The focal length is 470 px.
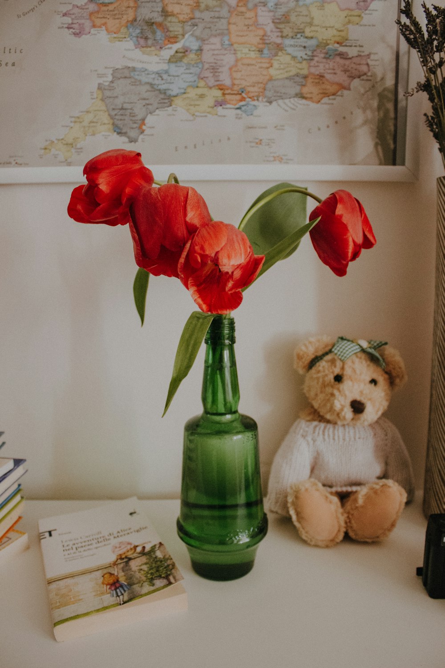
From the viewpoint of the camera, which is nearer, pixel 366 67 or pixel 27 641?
pixel 27 641

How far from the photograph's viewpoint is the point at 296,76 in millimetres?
836

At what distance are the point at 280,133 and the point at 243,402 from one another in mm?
515

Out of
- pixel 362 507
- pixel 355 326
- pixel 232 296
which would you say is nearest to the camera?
pixel 232 296

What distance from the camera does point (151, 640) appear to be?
0.58 metres

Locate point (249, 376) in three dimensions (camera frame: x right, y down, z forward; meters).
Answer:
(0.05, 0.08, 0.93)

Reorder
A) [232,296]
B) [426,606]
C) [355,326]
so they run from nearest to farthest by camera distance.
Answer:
[232,296] < [426,606] < [355,326]

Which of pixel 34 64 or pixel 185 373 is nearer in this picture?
pixel 185 373

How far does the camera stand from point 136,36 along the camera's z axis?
0.83m

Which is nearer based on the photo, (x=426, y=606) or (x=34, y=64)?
(x=426, y=606)

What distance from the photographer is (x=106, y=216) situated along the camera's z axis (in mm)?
556

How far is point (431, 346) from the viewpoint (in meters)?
0.91

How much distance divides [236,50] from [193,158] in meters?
0.20

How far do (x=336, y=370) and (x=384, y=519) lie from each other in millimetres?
252

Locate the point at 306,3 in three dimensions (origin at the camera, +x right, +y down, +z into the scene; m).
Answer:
(0.15, -0.58, 0.82)

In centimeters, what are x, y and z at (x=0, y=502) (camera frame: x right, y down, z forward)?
(-36, 27, 75)

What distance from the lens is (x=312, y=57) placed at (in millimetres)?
832

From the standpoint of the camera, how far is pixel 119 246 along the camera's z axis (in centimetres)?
89

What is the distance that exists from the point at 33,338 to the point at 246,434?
0.50 metres

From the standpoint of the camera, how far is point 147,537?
2.46 feet

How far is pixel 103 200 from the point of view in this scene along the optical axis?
541 mm

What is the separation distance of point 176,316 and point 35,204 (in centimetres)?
34

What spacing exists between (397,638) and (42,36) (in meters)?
1.08
